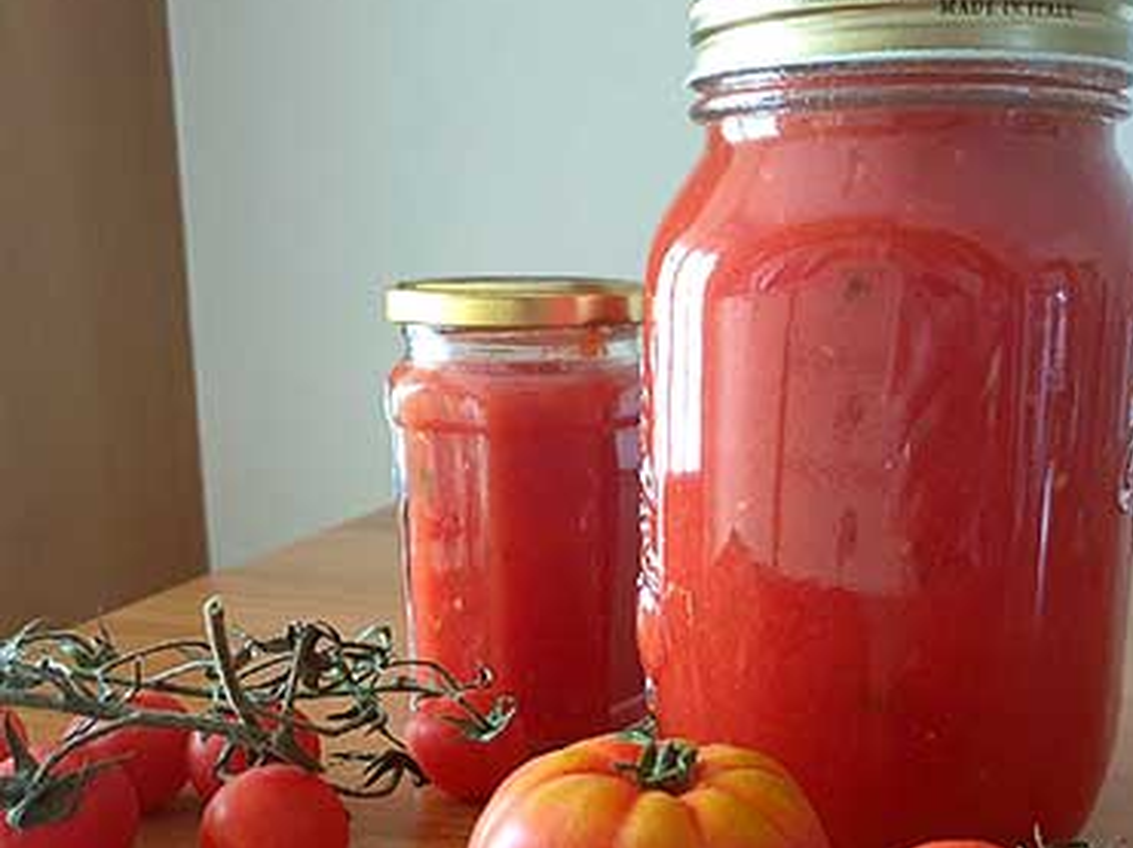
How long do you think the gold metal jar lid seen at (515, 301) is? I need it in cm. 6.1 cm or so.
